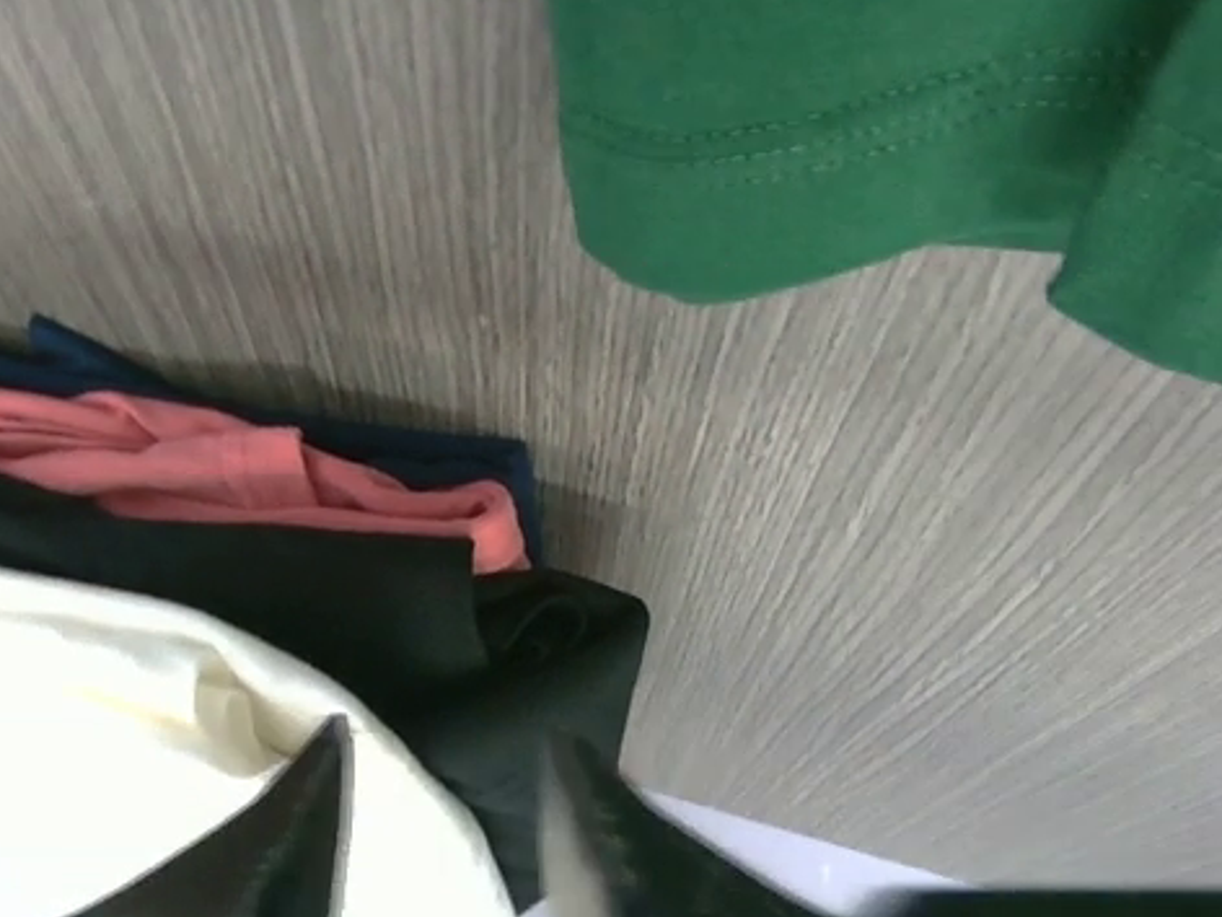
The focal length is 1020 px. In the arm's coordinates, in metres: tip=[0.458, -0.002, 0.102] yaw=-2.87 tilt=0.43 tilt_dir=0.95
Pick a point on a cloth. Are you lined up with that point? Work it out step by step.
Cloth: pixel (772, 133)
Where the gripper would land: (615, 306)
Error right in the picture ≈ 0.018 m
Error up in the picture ≈ 0.059 m
Picture right, in the arm's axes = (cos(yaw), sin(yaw)) = (cos(-2.87), sin(-2.87)) = (-0.963, -0.268)
Picture up, in the arm's axes = (-sin(yaw), cos(yaw)) = (0.268, -0.963)
Move = error right * picture right + error up * picture up = 0.018 * (-0.963, -0.268) + 0.059 * (0.268, -0.963) = (-0.002, -0.062) m
Target = tip + move = (0.458, -0.002) + (-0.002, -0.062) = (0.456, -0.064) m
Distance to move = sqrt((-0.002)^2 + (-0.062)^2) = 0.062 m
Lined up (within 0.02 m)? 0.062 >= 0.02, so no
